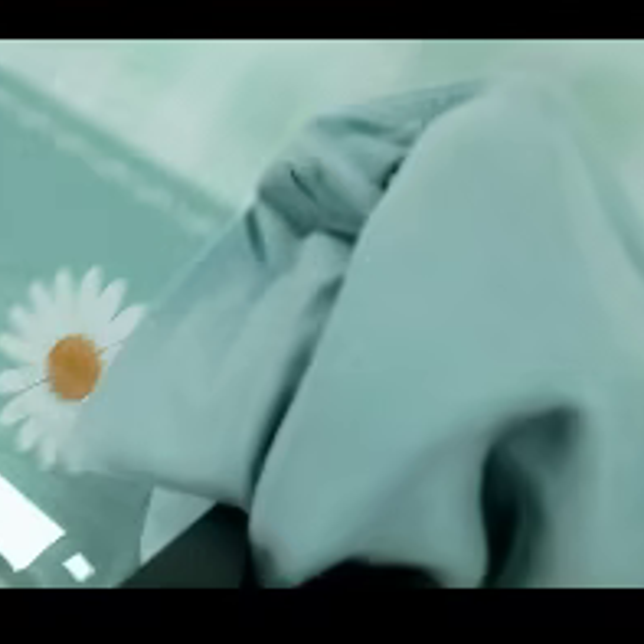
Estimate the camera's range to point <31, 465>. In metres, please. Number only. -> 0.436
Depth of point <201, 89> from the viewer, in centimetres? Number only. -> 44.7
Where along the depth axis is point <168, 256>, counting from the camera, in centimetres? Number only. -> 43.2
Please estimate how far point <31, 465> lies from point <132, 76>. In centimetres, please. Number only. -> 24.7
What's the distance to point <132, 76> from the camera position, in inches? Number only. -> 18.4
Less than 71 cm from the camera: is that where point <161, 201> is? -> Yes
